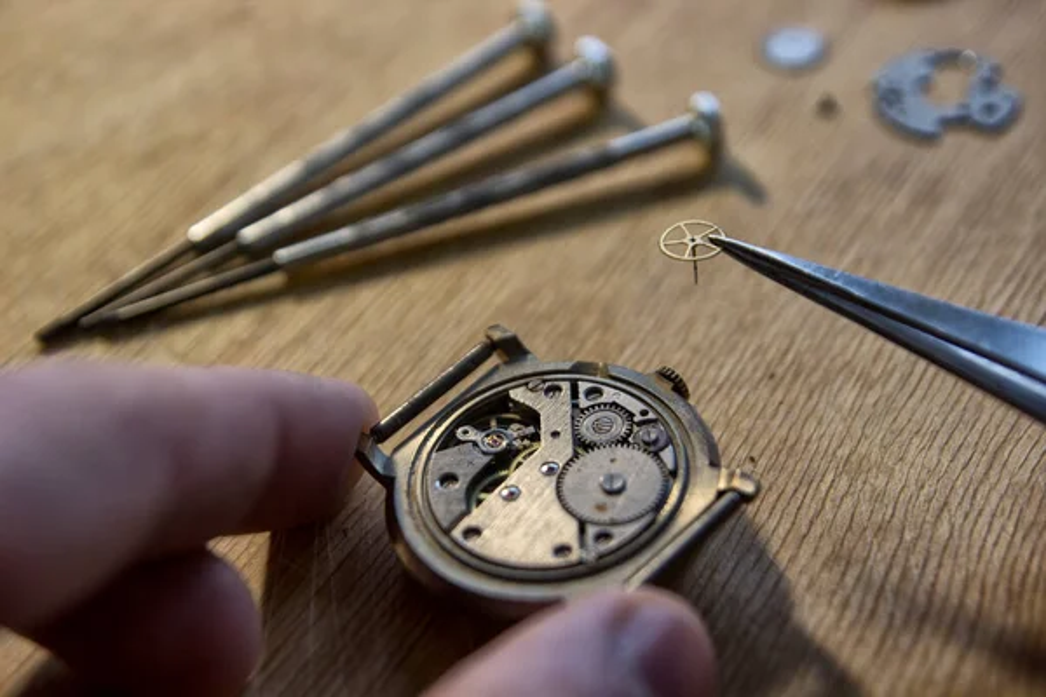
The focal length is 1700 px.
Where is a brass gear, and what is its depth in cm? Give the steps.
Position in the image: (612, 485)
Endpoints: (556, 490), (670, 480)
Apparent size = √((670 − 556)² + (490 − 480)²) = 114 px
Actual size ≈ 1.1 cm
Distance = focal length × actual size ÷ apparent size = 1700 × 1.1 ÷ 114 = 16.4 cm
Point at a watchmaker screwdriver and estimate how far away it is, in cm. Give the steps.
Position in the image: (445, 208)
Endpoints: (84, 323), (717, 119)
Apparent size = √((717 − 84)² + (323 − 119)²) = 665 px
Actual size ≈ 7.9 cm
Distance = focal length × actual size ÷ apparent size = 1700 × 7.9 ÷ 665 = 20.2 cm
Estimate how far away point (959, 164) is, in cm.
20.4
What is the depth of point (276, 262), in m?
0.199
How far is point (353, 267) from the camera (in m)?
0.201
